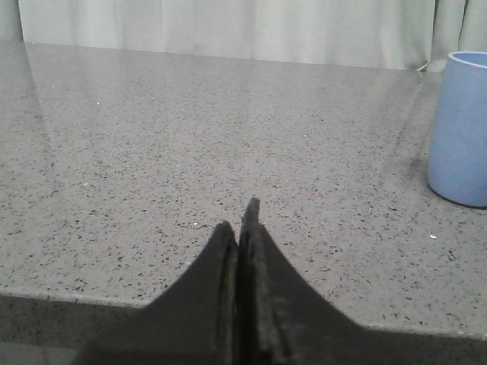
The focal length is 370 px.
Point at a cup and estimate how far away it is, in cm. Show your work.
Position in the image: (457, 161)
Edge pixels: (457, 52), (457, 201)
Size in the image = 201 - 52 = 149 px
True size ≈ 11.7 cm
Distance = focal length · true size / size in the image = 370 · 11.7 / 149 = 29.1 cm
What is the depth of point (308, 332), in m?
0.06
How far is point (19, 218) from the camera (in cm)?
24.9
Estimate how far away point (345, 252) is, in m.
0.24
